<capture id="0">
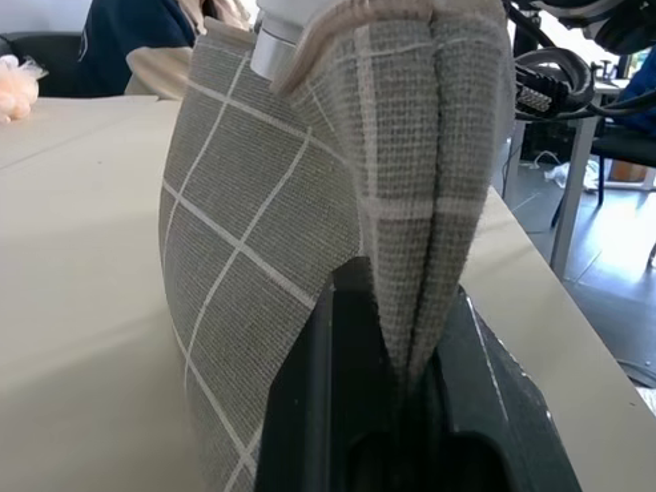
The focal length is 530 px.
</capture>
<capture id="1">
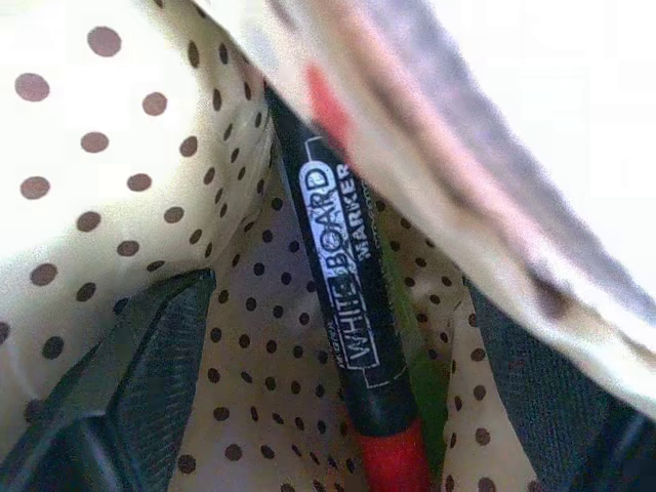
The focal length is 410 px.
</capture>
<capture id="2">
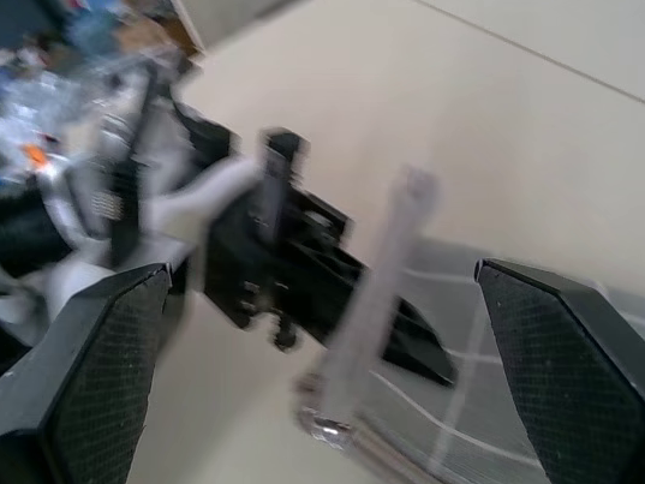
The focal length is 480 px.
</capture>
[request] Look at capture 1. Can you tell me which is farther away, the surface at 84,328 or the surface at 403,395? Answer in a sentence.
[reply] Of the surface at 84,328 and the surface at 403,395, the one farther from the camera is the surface at 403,395.
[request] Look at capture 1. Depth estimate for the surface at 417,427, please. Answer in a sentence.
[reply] The surface at 417,427 has a depth from the camera of 114 mm.
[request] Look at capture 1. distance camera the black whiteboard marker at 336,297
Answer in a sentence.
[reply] From where the picture was taken, the black whiteboard marker at 336,297 is about 104 mm away.
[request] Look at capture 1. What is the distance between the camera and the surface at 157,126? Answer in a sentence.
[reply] From where the picture was taken, the surface at 157,126 is about 73 mm away.
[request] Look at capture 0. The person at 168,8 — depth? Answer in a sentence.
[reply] Measured from the camera, the person at 168,8 is 898 mm away.
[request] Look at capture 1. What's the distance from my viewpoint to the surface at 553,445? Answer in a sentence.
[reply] The picture puts the surface at 553,445 at a depth of 65 mm.
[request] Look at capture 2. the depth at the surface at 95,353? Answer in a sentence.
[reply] The surface at 95,353 lies at roughly 65 mm from the camera.
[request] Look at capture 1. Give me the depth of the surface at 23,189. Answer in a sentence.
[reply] The camera is separated from the surface at 23,189 by 63 mm.
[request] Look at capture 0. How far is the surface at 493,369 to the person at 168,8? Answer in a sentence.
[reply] The straight-line distance between the surface at 493,369 and the person at 168,8 is 983 mm.
